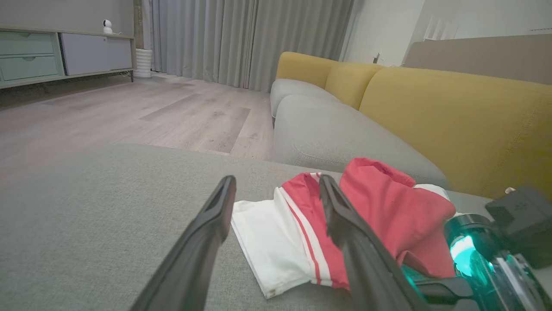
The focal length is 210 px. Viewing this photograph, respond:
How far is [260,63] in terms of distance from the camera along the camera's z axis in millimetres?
3378

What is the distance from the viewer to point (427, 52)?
1413 millimetres

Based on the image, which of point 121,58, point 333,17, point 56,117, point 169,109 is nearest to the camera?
point 56,117

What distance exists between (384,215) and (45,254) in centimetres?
39.2

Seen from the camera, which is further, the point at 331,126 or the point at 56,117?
the point at 56,117

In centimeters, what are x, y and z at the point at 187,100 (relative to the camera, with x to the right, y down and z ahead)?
(-91.2, -66.3, 217.4)

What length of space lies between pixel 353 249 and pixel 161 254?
0.687ft

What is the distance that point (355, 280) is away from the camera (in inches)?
2.68

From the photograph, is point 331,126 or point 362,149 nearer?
point 362,149

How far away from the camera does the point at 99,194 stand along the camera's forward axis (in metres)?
0.275

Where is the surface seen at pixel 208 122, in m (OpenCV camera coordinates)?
(-0.538, -0.337, 1.695)

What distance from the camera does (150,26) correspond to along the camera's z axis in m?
3.150

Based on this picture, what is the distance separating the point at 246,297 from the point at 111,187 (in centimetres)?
24.6

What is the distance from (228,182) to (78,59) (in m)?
2.425

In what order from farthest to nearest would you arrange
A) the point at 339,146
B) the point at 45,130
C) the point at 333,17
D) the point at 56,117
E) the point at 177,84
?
the point at 333,17 → the point at 177,84 → the point at 56,117 → the point at 45,130 → the point at 339,146

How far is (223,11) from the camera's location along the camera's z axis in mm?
3076

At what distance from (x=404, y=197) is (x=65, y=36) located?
2400mm

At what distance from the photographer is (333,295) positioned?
0.666 feet

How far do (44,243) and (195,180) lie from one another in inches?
7.11

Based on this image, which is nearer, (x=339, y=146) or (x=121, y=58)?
(x=339, y=146)

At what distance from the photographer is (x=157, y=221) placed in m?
0.248

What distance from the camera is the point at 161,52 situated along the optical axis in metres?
3.311

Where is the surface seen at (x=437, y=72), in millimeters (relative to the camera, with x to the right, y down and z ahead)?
(779, -446, 986)
